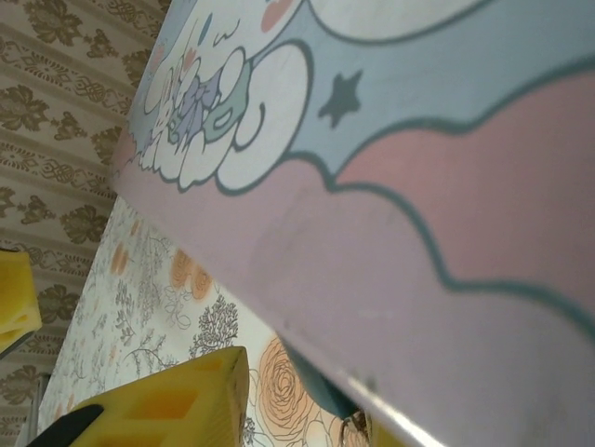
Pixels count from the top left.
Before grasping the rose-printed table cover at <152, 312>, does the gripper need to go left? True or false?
true
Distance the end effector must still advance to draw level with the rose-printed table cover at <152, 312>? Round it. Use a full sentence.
The remaining forward travel before the fingers are even with the rose-printed table cover at <152, 312> is 0.15 meters.
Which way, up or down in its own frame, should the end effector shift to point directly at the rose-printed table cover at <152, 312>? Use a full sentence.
For pointing at the rose-printed table cover at <152, 312>, the required vertical shift in the gripper's own frame is down.
